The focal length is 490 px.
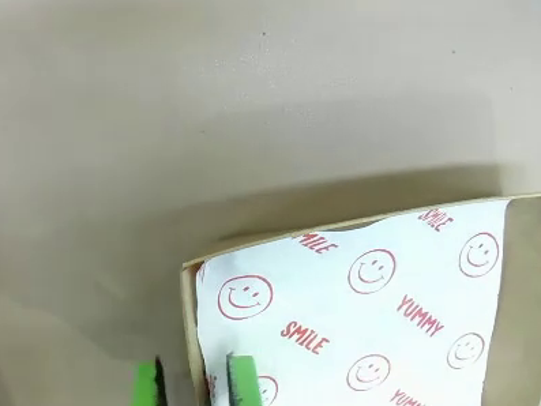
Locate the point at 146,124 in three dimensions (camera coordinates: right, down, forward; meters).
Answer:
(-0.036, -0.023, 0.139)

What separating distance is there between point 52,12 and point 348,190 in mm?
105

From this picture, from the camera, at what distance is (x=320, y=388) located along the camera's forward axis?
0.179 metres

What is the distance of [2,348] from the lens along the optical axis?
14.9cm

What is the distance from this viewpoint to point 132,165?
0.465 ft

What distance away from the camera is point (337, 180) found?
156 mm

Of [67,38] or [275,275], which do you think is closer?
[67,38]

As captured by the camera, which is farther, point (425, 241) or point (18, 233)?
point (425, 241)

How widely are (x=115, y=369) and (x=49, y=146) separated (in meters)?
0.081

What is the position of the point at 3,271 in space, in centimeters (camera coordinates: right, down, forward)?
(-8.6, 2.2, 14.2)

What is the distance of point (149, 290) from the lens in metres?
0.154

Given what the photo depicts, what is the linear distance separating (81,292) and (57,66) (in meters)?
0.072

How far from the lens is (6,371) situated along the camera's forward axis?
0.500 feet

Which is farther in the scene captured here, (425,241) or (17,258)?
(425,241)

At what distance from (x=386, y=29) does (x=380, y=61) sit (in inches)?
0.42

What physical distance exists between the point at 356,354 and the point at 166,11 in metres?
0.135

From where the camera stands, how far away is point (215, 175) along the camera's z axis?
14.8cm

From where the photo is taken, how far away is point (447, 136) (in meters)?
0.160

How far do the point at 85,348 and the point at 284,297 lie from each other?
0.232 feet

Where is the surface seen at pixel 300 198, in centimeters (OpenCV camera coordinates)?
(1.0, -0.2, 15.5)

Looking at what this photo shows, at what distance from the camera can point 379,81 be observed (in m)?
0.149
